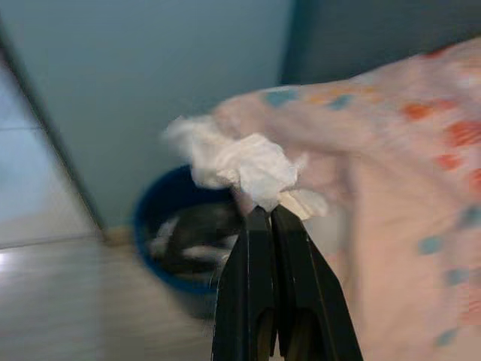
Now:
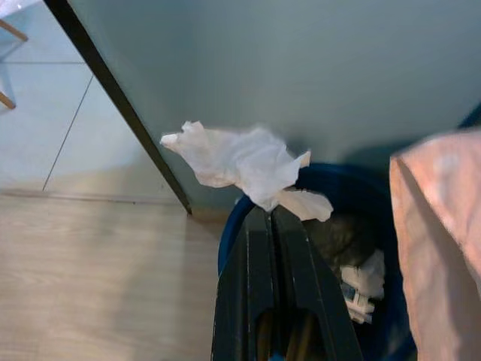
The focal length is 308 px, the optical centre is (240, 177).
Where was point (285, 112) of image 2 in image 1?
[156, 120]
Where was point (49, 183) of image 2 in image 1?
out of view
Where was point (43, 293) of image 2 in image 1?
out of view
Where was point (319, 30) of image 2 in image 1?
[159, 62]
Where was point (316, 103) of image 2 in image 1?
[173, 111]
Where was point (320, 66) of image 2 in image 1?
[168, 84]
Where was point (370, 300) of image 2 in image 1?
hidden
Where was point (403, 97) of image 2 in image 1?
[223, 101]
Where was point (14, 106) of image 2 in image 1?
out of view
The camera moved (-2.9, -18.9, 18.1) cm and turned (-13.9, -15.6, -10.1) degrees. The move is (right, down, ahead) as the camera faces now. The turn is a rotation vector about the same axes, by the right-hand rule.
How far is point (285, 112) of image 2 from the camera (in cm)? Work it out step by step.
Match in image 1: (156, 120)
Lens distortion: small
With the camera's turn undone = (156, 120) rotated by (13.9, 15.6, 10.1) degrees = (257, 33)
Disparity in y = 33 − 112 = -79 px
Pixels from centre = 33 − 177 = -144 px
Depth = (focal length × move down − pixels from centre × move ahead) / disparity = (308 × (-18.9) − (-144) × 18.1) / (-79) = (-5821.2 − (-2606.4)) / (-79) = -3214.8 / (-79) = 40.7 cm
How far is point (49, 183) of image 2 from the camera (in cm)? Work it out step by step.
Match in image 1: out of view, so can't triangulate
Estimated depth ≈ 87.6 cm
